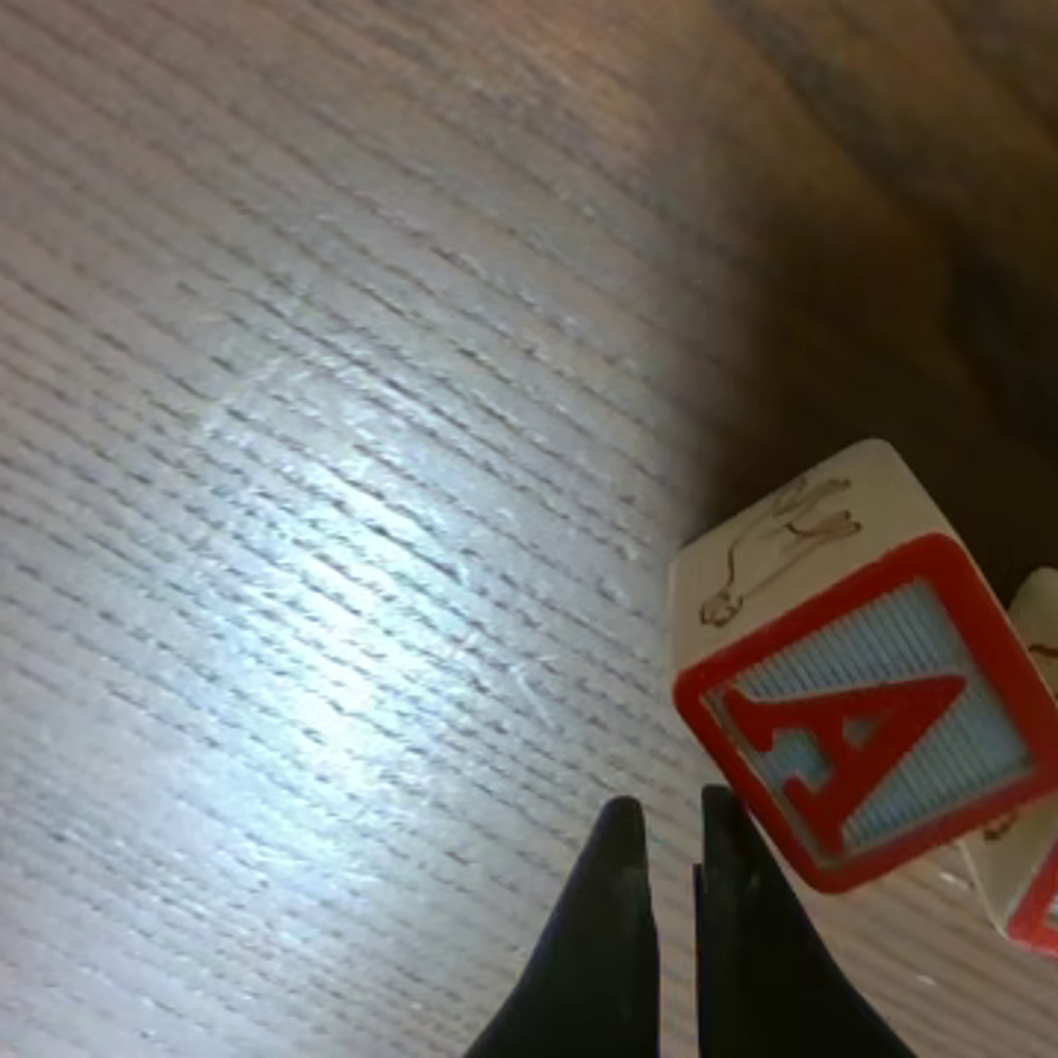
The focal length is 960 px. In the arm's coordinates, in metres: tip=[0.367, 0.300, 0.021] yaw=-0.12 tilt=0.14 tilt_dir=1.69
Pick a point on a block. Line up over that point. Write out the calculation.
Block: pixel (862, 691)
Where the gripper would land: (652, 733)
Gap right in the picture: about 0.019 m
Gap up in the picture: about 0.022 m
Picture right, in the arm's axes = (cos(yaw), sin(yaw)) = (cos(-0.12), sin(-0.12)) = (0.993, -0.120)
Picture up, in the arm's axes = (-sin(yaw), cos(yaw)) = (0.120, 0.993)
Move = gap right * picture right + gap up * picture up = 0.019 * (0.993, -0.120) + 0.022 * (0.120, 0.993) = (0.022, 0.020) m
New position = tip + move = (0.367, 0.300) + (0.022, 0.020) = (0.389, 0.320) m
Length of the move = sqrt(0.022^2 + 0.020^2) = 0.030 m
Lined up already (within 0.02 m)? 0.030 >= 0.02, so no
